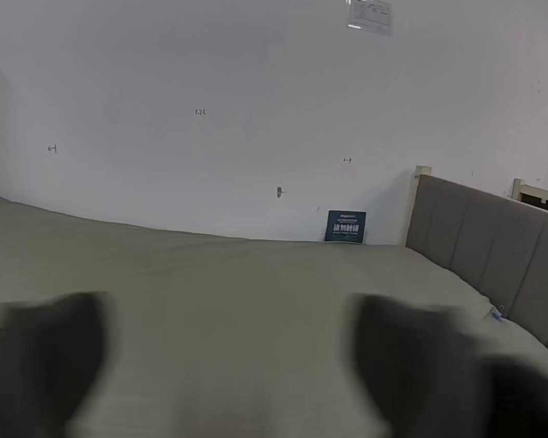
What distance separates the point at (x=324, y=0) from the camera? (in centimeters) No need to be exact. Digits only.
95

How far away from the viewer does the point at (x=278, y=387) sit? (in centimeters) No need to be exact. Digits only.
45

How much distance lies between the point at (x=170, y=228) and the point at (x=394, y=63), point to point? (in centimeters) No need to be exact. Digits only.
117

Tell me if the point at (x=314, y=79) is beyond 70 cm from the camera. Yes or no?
yes

